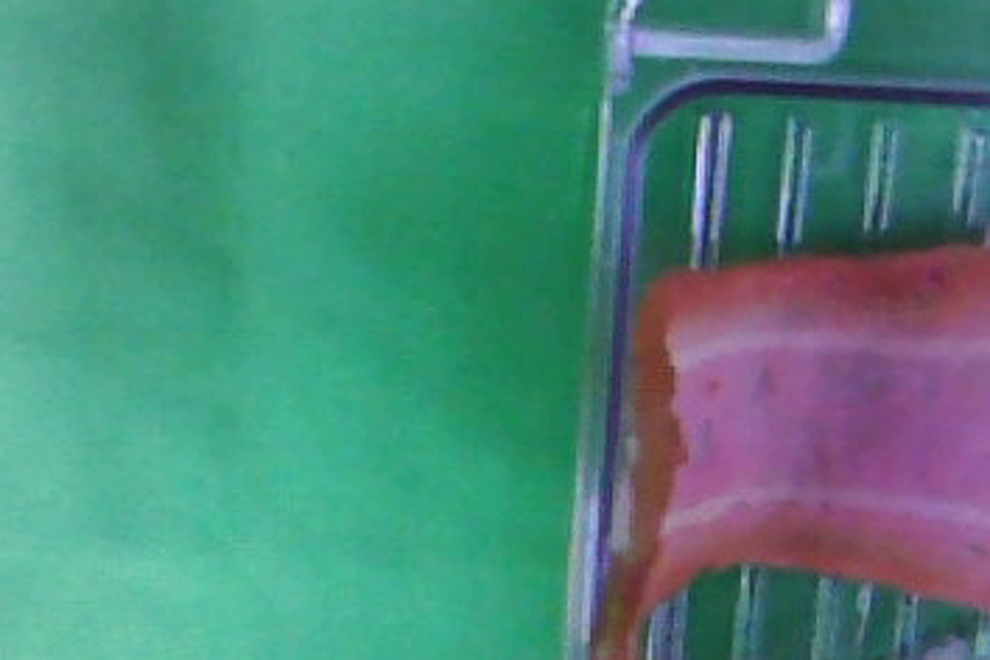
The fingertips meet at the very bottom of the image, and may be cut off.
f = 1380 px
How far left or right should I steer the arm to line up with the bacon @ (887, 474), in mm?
Something like 50 millimeters to the right.

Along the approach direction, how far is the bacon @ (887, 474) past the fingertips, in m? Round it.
About 0.06 meters along the axis.

